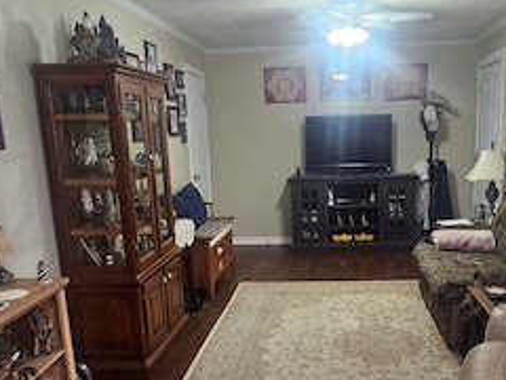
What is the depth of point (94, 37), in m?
3.045
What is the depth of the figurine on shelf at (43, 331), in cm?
247.1
